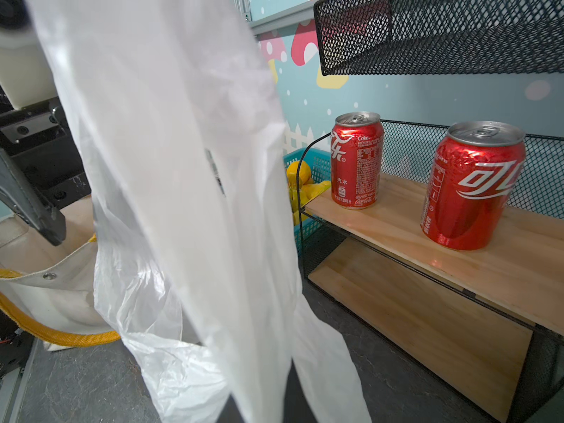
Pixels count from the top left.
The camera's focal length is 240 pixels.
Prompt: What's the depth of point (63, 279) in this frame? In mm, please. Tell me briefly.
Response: Roughly 276mm from the viewpoint.

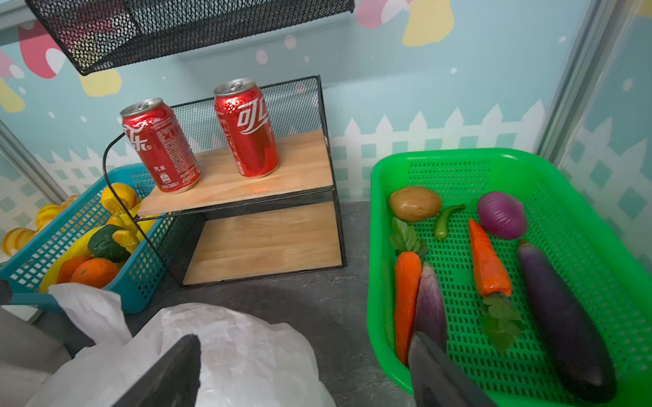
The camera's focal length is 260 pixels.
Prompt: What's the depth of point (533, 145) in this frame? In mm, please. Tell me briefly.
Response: Roughly 503mm from the viewpoint.

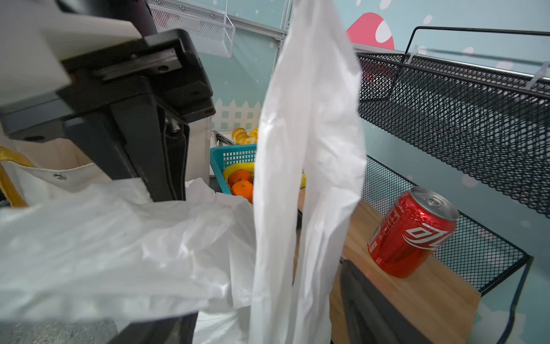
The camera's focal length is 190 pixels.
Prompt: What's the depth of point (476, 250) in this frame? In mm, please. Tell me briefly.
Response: Roughly 318mm from the viewpoint.

